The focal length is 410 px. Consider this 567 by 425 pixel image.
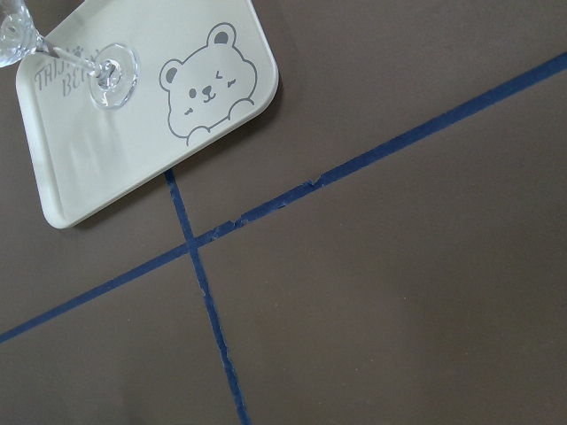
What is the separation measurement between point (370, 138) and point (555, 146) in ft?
0.39

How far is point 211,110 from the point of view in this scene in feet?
1.23

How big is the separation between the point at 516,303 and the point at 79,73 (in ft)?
1.56

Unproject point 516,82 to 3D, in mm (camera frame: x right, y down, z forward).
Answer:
(155, -86, 272)

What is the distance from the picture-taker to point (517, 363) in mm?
263

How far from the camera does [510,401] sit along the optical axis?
10.38 inches

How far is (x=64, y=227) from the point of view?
0.44 metres

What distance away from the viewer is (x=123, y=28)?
432 mm

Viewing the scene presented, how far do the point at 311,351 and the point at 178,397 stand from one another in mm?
143

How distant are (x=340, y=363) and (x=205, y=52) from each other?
0.30 meters

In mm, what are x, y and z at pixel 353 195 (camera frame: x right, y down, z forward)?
(53, -12, 316)

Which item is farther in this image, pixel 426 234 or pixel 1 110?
pixel 1 110

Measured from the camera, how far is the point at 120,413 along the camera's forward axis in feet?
1.33

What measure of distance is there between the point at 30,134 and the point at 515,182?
0.50 metres

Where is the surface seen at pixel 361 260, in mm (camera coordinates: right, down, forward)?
(59, 38, 311)

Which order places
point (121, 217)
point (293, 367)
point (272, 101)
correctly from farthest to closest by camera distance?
point (121, 217) > point (272, 101) > point (293, 367)

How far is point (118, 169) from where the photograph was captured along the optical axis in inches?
16.64

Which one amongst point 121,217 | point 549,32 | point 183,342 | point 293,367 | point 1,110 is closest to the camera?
point 549,32

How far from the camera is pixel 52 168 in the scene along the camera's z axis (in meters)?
0.47

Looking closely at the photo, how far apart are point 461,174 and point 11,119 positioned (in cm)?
52.4

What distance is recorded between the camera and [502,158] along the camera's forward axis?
10.77 inches

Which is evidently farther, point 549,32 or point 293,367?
point 293,367

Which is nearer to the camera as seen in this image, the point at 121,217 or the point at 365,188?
the point at 365,188
